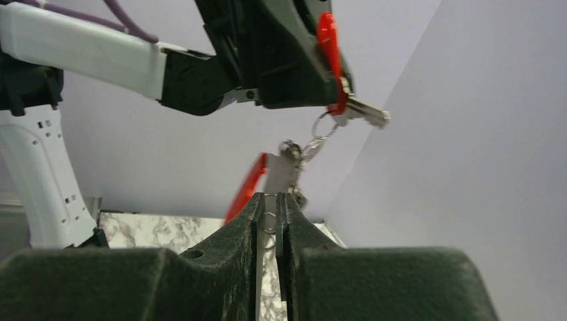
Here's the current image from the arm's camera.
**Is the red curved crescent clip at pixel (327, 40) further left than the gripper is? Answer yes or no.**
no

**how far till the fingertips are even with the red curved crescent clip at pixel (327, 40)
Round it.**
I'd say 5cm.

